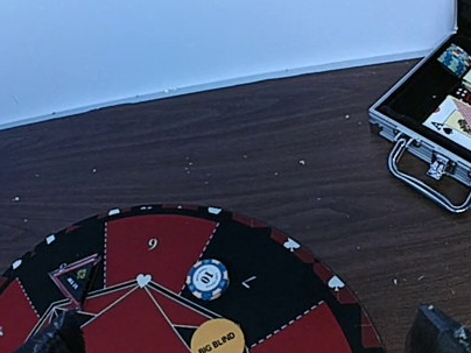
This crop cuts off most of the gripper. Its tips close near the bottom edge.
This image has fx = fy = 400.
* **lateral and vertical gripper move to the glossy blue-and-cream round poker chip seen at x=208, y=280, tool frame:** left: 35 millimeters, down: 182 millimeters
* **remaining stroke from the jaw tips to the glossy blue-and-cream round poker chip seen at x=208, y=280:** 200 millimeters
